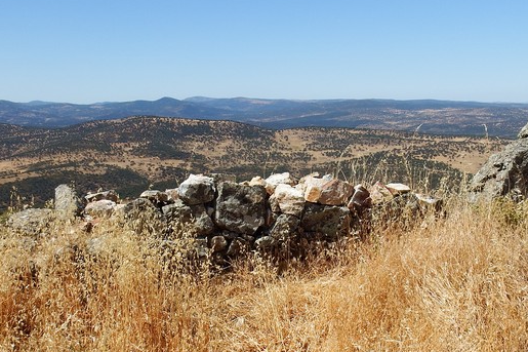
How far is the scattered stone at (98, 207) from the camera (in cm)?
542.6
